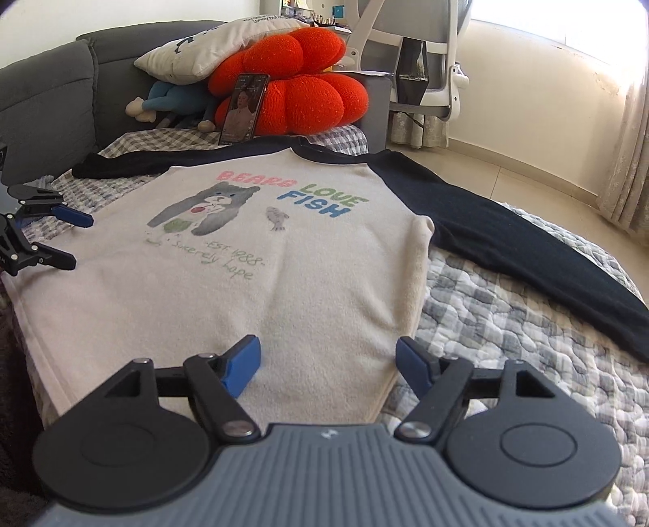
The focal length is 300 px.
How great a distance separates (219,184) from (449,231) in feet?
0.903

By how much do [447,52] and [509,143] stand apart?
1.202 meters

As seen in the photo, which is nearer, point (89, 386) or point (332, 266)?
point (89, 386)

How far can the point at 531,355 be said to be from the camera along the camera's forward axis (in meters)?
0.161

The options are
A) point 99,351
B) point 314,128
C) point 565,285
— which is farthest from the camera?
point 314,128

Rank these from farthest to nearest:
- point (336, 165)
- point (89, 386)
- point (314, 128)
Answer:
point (314, 128) > point (336, 165) > point (89, 386)

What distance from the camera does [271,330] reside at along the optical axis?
17.3 cm

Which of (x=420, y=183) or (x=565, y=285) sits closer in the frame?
(x=565, y=285)

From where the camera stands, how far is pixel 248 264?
22.3cm

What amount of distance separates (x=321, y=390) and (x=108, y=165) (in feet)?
2.146

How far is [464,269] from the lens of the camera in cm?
23.0

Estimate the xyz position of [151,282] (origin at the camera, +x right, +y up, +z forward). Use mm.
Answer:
(-135, -10, 204)

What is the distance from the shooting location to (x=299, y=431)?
0.180 ft

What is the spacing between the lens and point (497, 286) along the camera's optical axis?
215 mm

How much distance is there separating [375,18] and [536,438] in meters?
1.136

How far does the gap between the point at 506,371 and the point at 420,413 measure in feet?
0.116

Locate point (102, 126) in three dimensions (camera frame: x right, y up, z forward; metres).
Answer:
(-0.636, 0.403, 0.603)

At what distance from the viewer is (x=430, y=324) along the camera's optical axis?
0.184 meters

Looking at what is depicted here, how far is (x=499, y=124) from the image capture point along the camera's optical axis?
169.0 centimetres

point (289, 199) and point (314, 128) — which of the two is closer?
point (289, 199)

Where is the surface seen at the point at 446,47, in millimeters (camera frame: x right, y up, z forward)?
(449, 830, 836)

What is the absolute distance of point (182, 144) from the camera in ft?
1.885

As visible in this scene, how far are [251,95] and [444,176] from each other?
1298 millimetres
